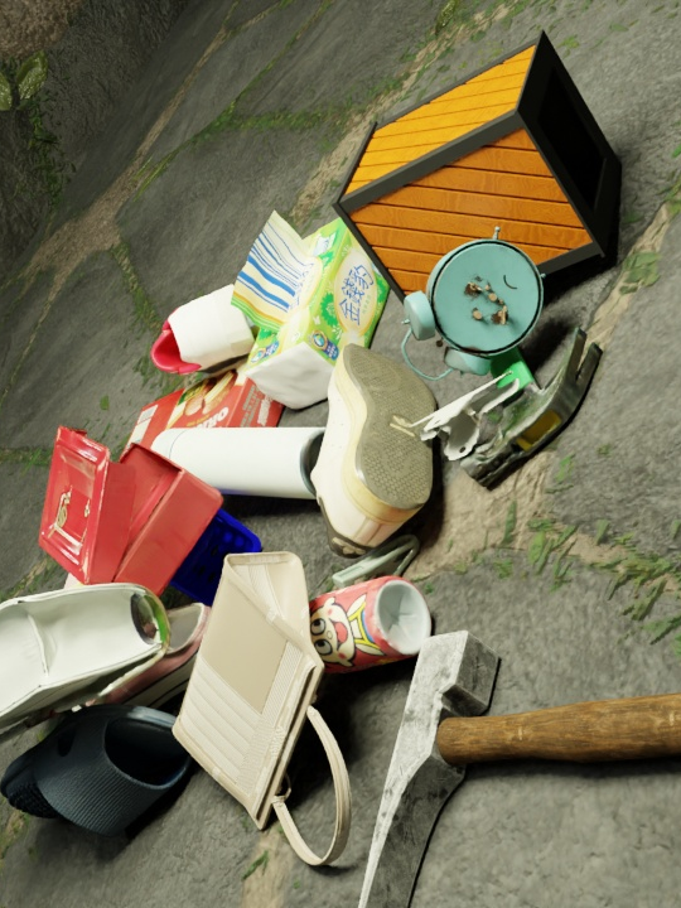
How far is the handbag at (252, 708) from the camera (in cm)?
82.5
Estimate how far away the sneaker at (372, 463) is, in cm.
98.4
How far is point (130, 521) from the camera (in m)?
0.999
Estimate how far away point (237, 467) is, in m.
1.081
